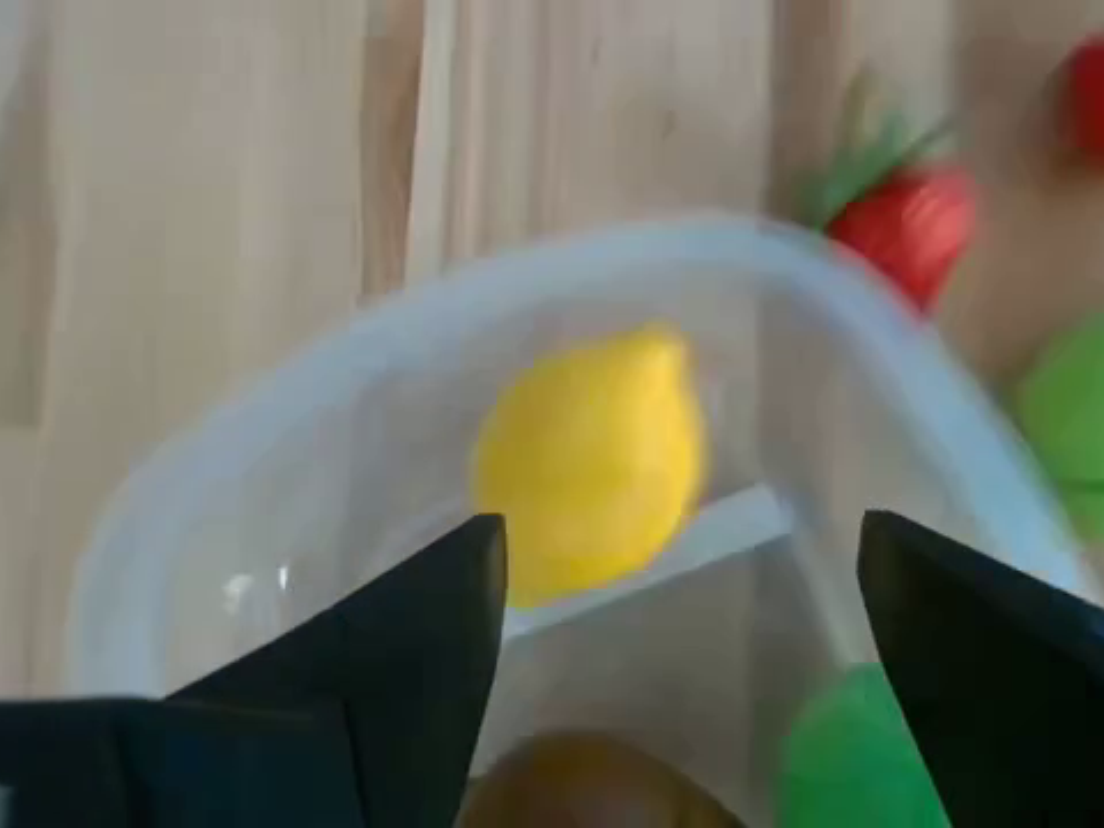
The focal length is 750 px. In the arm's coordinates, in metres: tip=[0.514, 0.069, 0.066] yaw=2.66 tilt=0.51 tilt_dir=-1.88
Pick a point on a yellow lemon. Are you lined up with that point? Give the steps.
Yellow lemon: at (589, 461)
Going straight down, the gripper lands at: (692, 538)
Offset right in the picture ≈ -0.017 m
Offset up in the picture ≈ 0.014 m
Picture right, in the arm's axes = (cos(yaw), sin(yaw)) = (cos(2.66), sin(2.66)) = (-0.886, 0.463)
Picture up, in the arm's axes = (-sin(yaw), cos(yaw)) = (-0.463, -0.886)
Move = offset right × picture right + offset up × picture up = -0.017 × (-0.886, 0.463) + 0.014 × (-0.463, -0.886) = (0.009, -0.020) m
Target = tip + move = (0.514, 0.069) + (0.009, -0.020) = (0.523, 0.049) m
Length of the move = √(0.009² + (-0.020)²) = 0.022 m
Lined up (within 0.02 m)? 0.022 ≥ 0.02, so no
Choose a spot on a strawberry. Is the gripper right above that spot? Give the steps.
Strawberry: at (909, 219)
Going straight down, the gripper lands at: (692, 538)
Offset right in the picture ≈ 0.044 m
Offset up in the picture ≈ 0.064 m
Picture right, in the arm's axes = (cos(yaw), sin(yaw)) = (cos(2.66), sin(2.66)) = (-0.886, 0.463)
Picture up, in the arm's axes = (-sin(yaw), cos(yaw)) = (-0.463, -0.886)
Move = offset right × picture right + offset up × picture up = 0.044 × (-0.886, 0.463) + 0.064 × (-0.463, -0.886) = (-0.069, -0.036) m
Target = tip + move = (0.514, 0.069) + (-0.069, -0.036) = (0.445, 0.033) m
Length of the move = √((-0.069)² + (-0.036)²) = 0.078 m
Lined up (within 0.02 m)? 0.078 ≥ 0.02, so no
